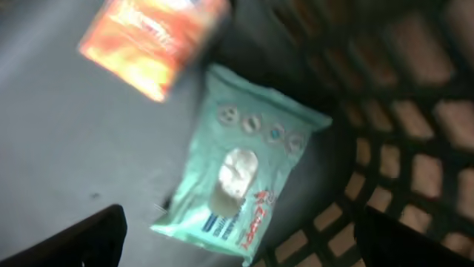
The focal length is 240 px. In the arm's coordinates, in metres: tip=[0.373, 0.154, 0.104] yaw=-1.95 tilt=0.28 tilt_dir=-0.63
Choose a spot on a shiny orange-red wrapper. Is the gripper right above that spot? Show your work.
Shiny orange-red wrapper: pixel (147, 35)
Going straight down, the gripper lands at: (228, 159)
Error right in the image ≈ -0.051 m
Error up in the image ≈ 0.081 m
Image right, in the arm's axes = (cos(yaw), sin(yaw)) = (cos(-1.95), sin(-1.95)) = (-0.370, -0.929)
Image up, in the arm's axes = (-sin(yaw), cos(yaw)) = (0.929, -0.370)
Move = error right * image right + error up * image up = -0.051 * (-0.370, -0.929) + 0.081 * (0.929, -0.370) = (0.094, 0.017) m
Target = tip + move = (0.373, 0.154) + (0.094, 0.017) = (0.467, 0.171) m
Distance to move = sqrt(0.094^2 + 0.017^2) = 0.096 m
Lined up (within 0.02 m)? 0.096 >= 0.02, so no
